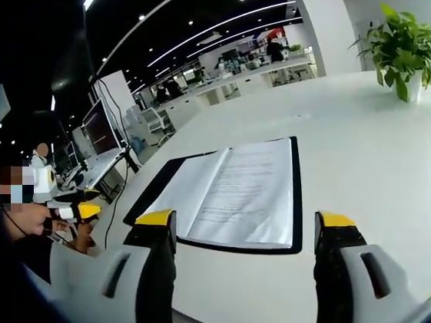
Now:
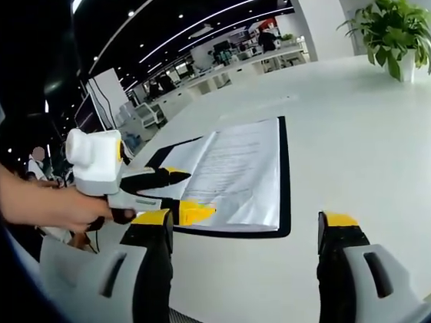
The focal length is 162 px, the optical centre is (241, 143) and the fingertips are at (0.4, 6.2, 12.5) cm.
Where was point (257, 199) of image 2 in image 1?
[273, 219]
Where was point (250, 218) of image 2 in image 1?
[266, 237]
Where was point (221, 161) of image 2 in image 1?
[236, 180]
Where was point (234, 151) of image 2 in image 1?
[249, 170]
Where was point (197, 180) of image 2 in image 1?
[212, 198]
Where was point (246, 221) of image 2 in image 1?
[264, 240]
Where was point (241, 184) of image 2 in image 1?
[257, 204]
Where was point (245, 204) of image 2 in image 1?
[262, 224]
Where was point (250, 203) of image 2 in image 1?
[266, 223]
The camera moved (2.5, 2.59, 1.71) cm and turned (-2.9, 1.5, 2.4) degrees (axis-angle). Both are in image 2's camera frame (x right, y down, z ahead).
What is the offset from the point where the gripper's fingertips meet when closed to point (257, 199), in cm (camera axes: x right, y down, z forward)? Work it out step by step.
Same point in image 1: (273, 219)
Lens distortion: too large to triangulate
Depth ≈ 21.6 cm
Right of the camera ≈ 2.2 cm
Down from the camera ≈ 7.7 cm
Offset = (right, down, depth) − fingertips = (2.2, 7.7, 21.6) − (0.4, 6.2, 12.5) = (1.8, 1.5, 9.1) cm
Between the fingers? no
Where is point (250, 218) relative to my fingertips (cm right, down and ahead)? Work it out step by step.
Same point in image 1: (266, 237)
Lens distortion: too large to triangulate
Depth ≈ 19.2 cm
Right of the camera ≈ 1.1 cm
Down from the camera ≈ 9.5 cm
Offset = (right, down, depth) − fingertips = (1.1, 9.5, 19.2) − (0.4, 6.2, 12.5) = (0.7, 3.3, 6.7) cm
Between the fingers? no
